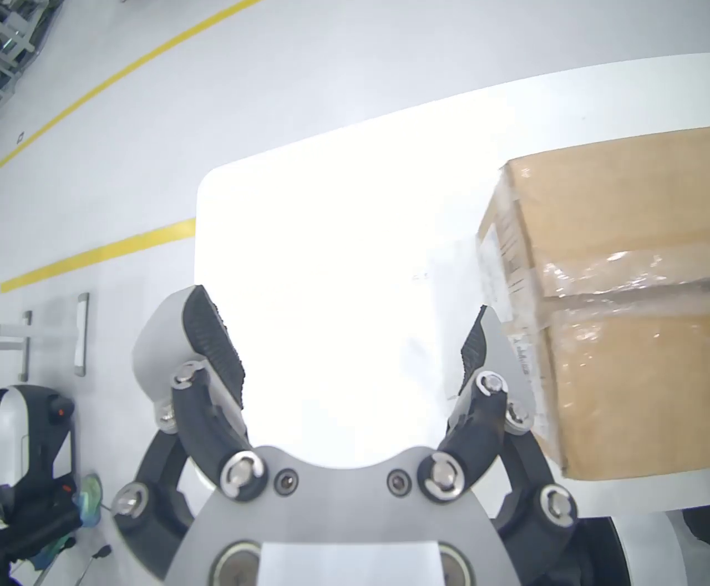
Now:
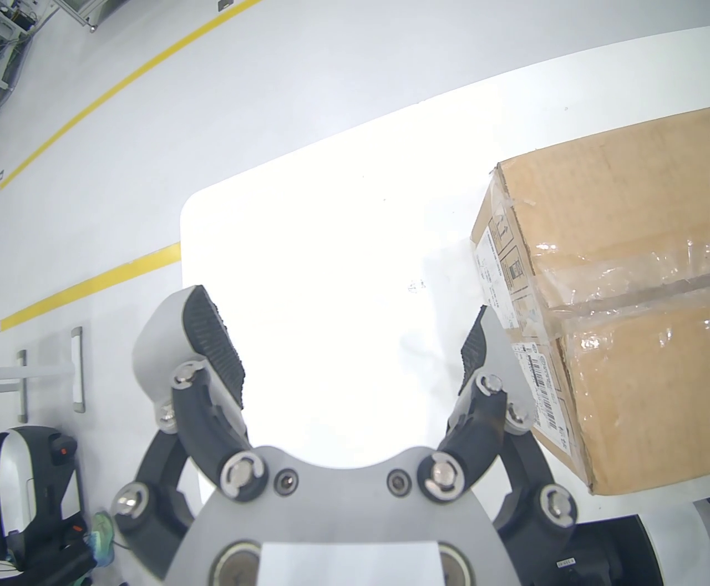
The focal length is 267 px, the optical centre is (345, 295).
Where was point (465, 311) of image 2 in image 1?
[465, 307]
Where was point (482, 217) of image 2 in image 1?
[489, 213]
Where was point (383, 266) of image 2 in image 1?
[390, 254]
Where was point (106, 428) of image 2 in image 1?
[104, 393]
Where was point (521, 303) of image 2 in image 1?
[516, 295]
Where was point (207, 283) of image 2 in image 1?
[218, 257]
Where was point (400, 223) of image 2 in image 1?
[410, 215]
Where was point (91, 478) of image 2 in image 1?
[85, 440]
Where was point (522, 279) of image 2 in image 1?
[520, 272]
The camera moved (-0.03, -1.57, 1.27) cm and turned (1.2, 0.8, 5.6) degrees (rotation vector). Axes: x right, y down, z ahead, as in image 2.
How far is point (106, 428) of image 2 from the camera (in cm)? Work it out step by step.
In image 1: (104, 393)
Lens distortion: too large to triangulate
Estimated depth ≈ 129.4 cm
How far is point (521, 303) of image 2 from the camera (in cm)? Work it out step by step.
In image 1: (516, 295)
Lens distortion: small
With the camera's turn undone = (516, 295) rotated by (-1.2, -0.8, -5.6) degrees = (510, 284)
Parallax in y = 284 - 303 = -19 px
Pixels from centre = 284 - 295 = -11 px
Depth = (focal length · move down - pixels from centre · move ahead) / parallax = (267 · (-1.57) - (-11) · 1.27) / (-19) = (-419.19 - (-13.97)) / (-19) = -405.22 / (-19) = 21.3 cm
